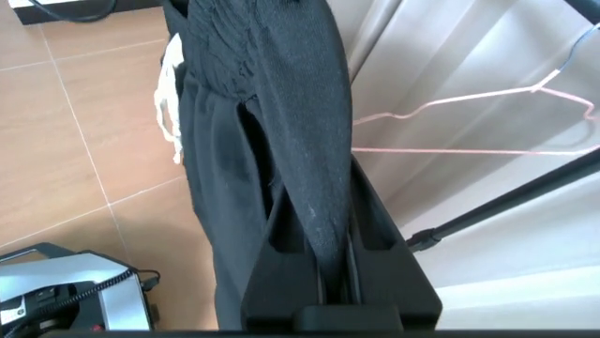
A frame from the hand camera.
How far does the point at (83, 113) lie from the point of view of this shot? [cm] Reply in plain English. The camera sees the point at (83, 113) at a depth of 137.8 centimetres.
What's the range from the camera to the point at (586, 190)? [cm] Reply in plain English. The range from the camera to the point at (586, 190) is 56.2 centimetres.
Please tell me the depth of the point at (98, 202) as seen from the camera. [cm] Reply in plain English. The camera sees the point at (98, 202) at a depth of 122.3 centimetres.
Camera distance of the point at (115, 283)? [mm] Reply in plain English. From where the picture was taken, the point at (115, 283) is about 912 millimetres away.
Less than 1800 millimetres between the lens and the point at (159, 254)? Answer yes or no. Yes.
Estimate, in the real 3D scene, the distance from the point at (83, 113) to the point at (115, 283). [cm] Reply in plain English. Straight-line distance, the point at (83, 113) to the point at (115, 283): 88.8 centimetres.
